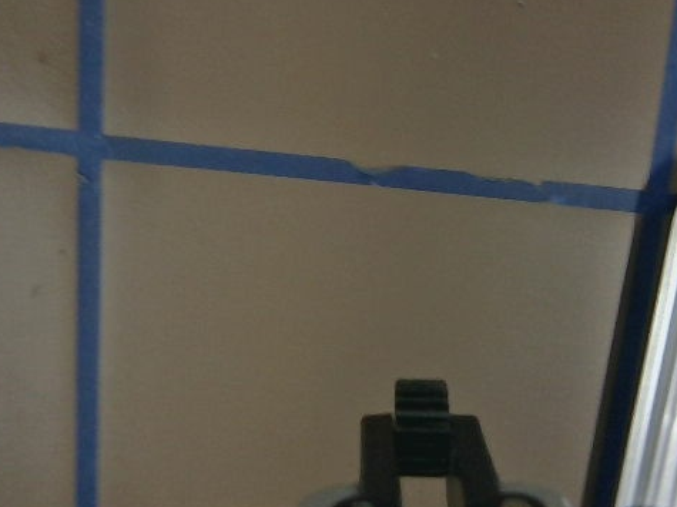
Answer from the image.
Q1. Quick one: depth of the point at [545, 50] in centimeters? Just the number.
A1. 26.5

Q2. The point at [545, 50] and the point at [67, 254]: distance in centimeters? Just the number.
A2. 21.7

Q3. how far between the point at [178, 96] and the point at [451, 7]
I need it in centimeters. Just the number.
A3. 11.5

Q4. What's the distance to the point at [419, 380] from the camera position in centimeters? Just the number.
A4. 16.7

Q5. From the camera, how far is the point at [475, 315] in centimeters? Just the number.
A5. 29.4

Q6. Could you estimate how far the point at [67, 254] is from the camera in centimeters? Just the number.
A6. 28.6

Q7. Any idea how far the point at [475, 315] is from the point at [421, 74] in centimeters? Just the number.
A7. 10.8

